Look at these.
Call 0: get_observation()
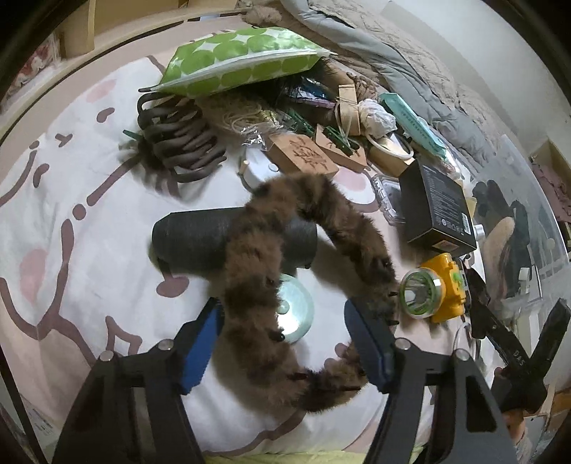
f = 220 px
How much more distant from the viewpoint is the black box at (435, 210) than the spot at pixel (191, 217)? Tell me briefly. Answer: 6cm, approximately.
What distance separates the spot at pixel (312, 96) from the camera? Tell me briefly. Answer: The camera is 28cm from the spot at pixel (312, 96).
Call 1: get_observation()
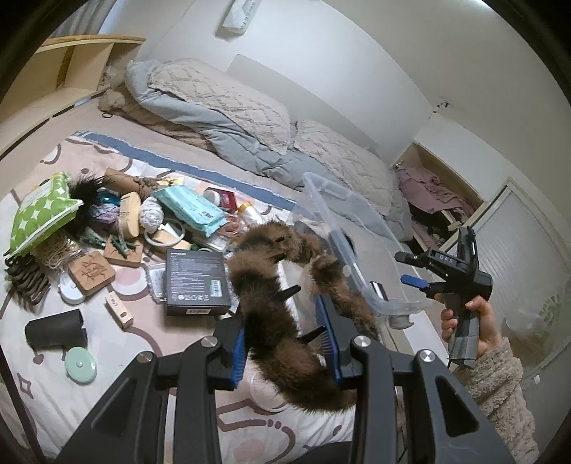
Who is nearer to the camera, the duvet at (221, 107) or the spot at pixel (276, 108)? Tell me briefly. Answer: Should be the duvet at (221, 107).
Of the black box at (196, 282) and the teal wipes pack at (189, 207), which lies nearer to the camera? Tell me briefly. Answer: The black box is closer.
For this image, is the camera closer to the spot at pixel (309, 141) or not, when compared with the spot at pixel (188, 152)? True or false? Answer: false
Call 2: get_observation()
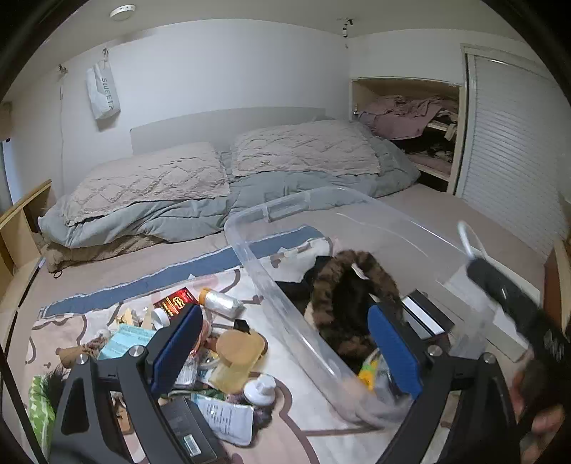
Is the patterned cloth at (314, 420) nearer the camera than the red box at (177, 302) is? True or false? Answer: true
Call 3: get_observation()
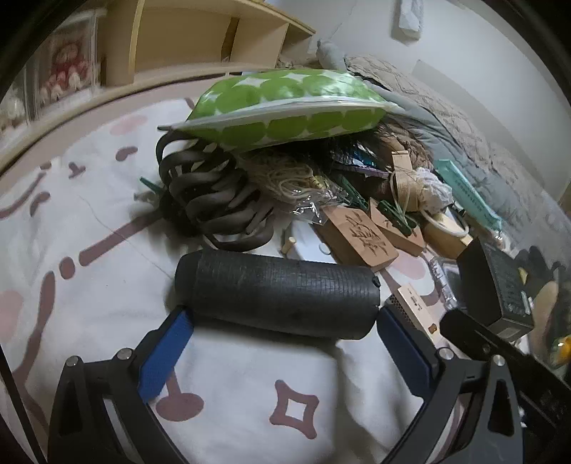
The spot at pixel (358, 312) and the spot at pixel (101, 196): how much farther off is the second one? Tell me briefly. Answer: Looks like 2cm.
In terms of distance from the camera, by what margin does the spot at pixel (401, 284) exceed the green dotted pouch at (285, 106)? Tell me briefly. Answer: Depth difference is 7cm.
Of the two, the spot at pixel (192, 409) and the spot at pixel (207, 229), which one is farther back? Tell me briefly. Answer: The spot at pixel (207, 229) is the farther one.
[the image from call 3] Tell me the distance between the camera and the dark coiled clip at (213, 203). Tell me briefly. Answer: Estimated at 11cm.
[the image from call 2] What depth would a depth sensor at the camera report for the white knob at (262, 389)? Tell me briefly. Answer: About 26cm.
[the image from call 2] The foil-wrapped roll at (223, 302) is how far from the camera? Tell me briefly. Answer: It's roughly 41cm from the lens.
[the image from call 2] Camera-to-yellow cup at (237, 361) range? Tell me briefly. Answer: About 31cm.
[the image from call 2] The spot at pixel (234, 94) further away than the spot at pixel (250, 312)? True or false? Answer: true
